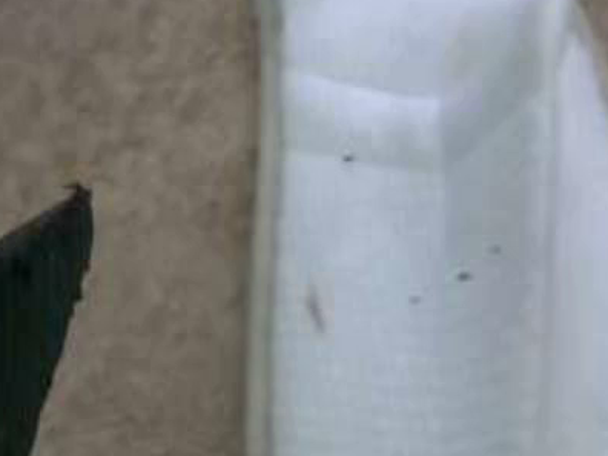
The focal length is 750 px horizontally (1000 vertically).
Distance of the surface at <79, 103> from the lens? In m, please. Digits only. 0.218
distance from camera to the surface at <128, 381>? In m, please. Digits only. 0.179
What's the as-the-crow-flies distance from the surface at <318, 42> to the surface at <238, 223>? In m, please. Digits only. 0.044
